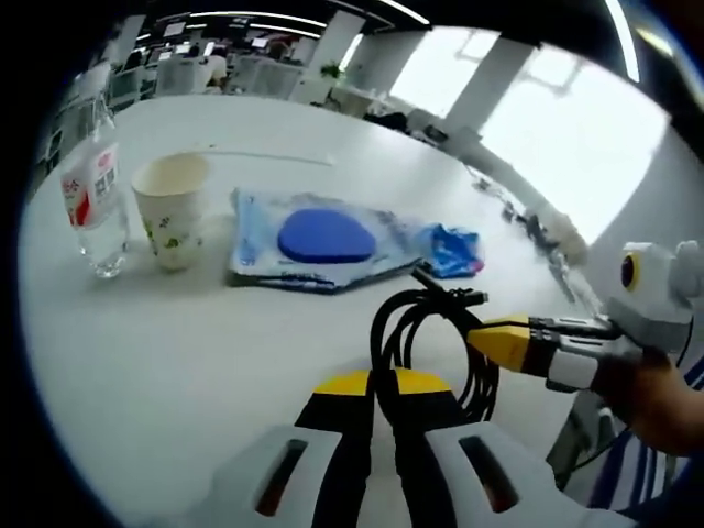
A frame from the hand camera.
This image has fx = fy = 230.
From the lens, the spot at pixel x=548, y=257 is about 0.75m away.
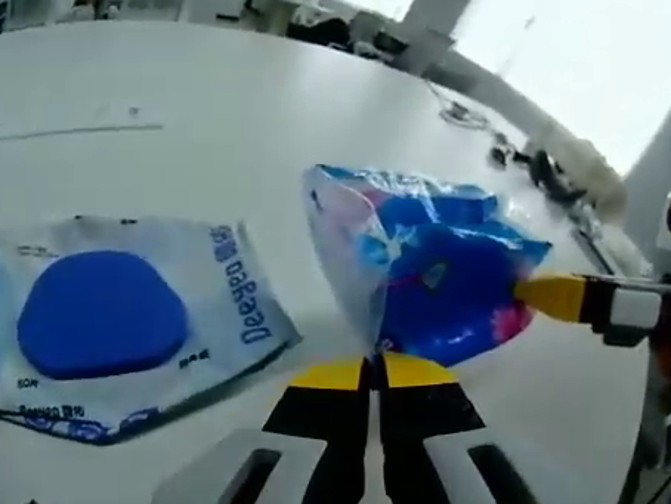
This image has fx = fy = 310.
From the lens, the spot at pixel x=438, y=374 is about 0.09m away.
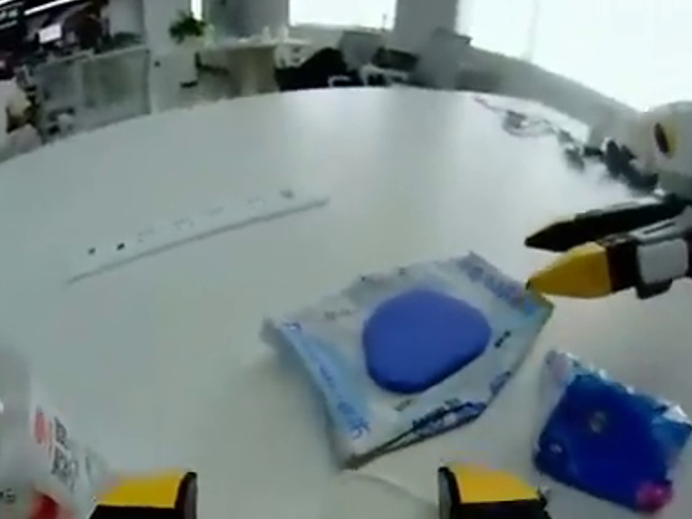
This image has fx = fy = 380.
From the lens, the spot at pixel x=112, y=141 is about 0.62m away.
